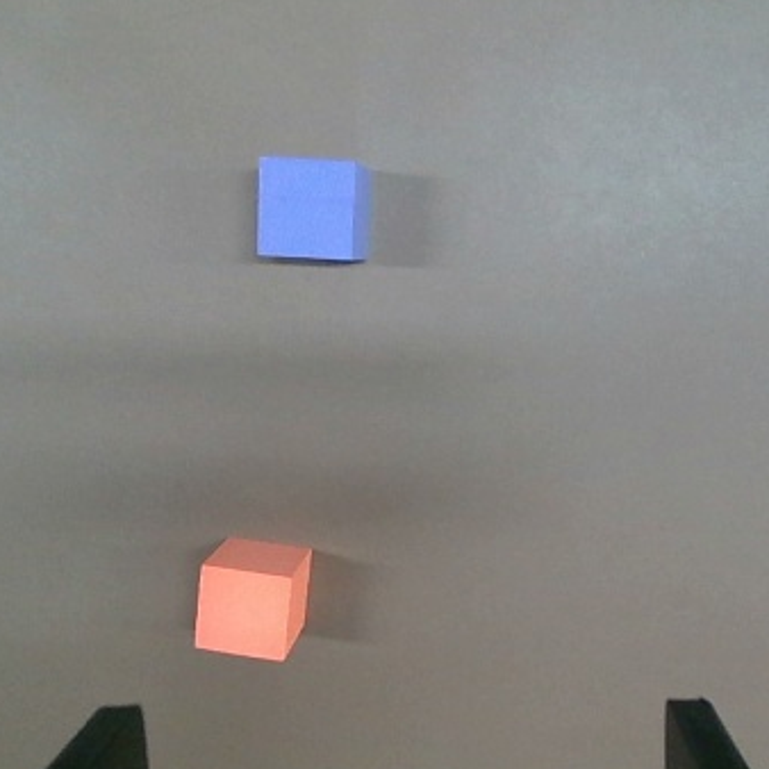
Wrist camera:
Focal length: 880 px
Input: Do your fingertips sit right of the purple block at x=306, y=205? True or false?
Output: True
Input: Which way, up or down in the image, would the orange block at x=251, y=599 have to slide to end up at the purple block at x=306, y=205?
Output: Up
Input: Is the gripper located left or right of the orange block at x=251, y=599 in the camera view?
Output: Right
